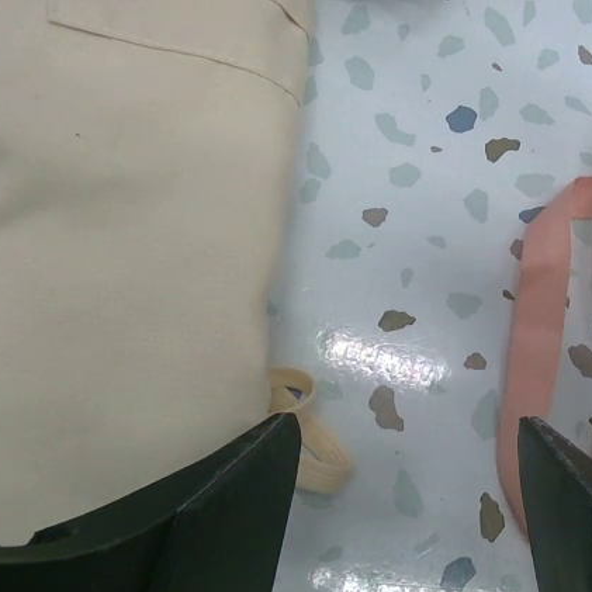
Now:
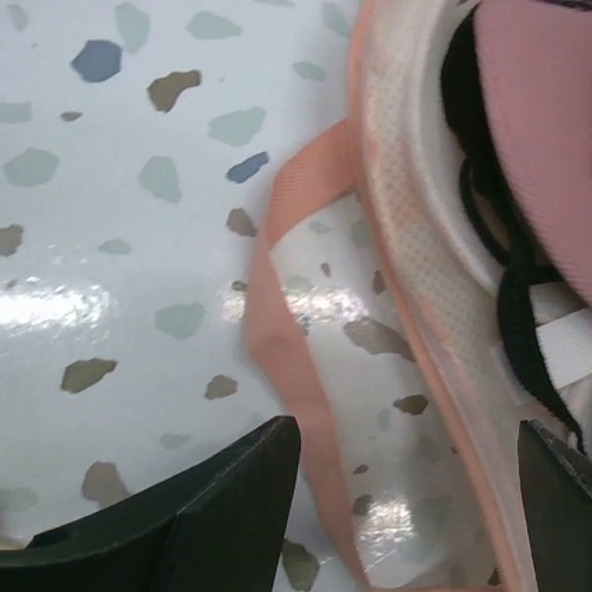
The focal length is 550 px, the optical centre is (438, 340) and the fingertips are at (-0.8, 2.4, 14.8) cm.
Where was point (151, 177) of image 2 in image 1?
[471, 202]
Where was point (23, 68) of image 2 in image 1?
[418, 113]
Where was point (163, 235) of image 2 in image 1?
[468, 243]
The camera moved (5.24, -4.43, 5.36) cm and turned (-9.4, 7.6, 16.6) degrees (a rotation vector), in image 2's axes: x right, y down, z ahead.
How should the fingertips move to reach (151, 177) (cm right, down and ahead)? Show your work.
Same point in image 1: (471, 202)
Lens distortion: small
Corrected for the turn = (471, 202) rotated by (9.4, -7.6, -16.6) degrees = (342, 108)
Parallax in x = 342 - 151 = 191 px
Pixels from centre = 342 - 438 = -96 px
Depth = (focal length · move right - pixels from centre · move ahead) / parallax = (550 · 5.24 - (-96) · 5.36) / 191 = (2882 - (-514.56)) / 191 = 3396.56 / 191 = 17.8 cm
Right of the camera = (x - centre x) · depth / focal length = (151 - 438) · 17.8 / 550 = -9.3 cm
Down from the camera = (y - centre y) · depth / focal length = (177 - 340) · 17.8 / 550 = -5.3 cm
From the fingertips = (right, down, depth) - fingertips = (-9.3, -5.3, 17.8) - (-0.8, 2.4, 14.8) = (-8.5, -7.7, 3.0) cm
Between the fingers? no
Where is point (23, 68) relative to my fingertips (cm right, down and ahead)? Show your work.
Same point in image 1: (418, 113)
Lens distortion: small
Corrected for the turn = (418, 113) rotated by (9.4, -7.6, -16.6) degrees = (254, 22)
Parallax in x = 254 - 23 = 231 px
Pixels from centre = 254 - 438 = -184 px
Depth = (focal length · move right - pixels from centre · move ahead) / parallax = (550 · 5.24 - (-184) · 5.36) / 231 = (2882 - (-986.24)) / 231 = 3868.24 / 231 = 16.7 cm
Right of the camera ≈ -12.7 cm
Down from the camera ≈ -8.3 cm
From the fingertips = (right, down, depth) - fingertips = (-12.7, -8.3, 16.7) - (-0.8, 2.4, 14.8) = (-11.9, -10.7, 1.9) cm
Between the fingers? no
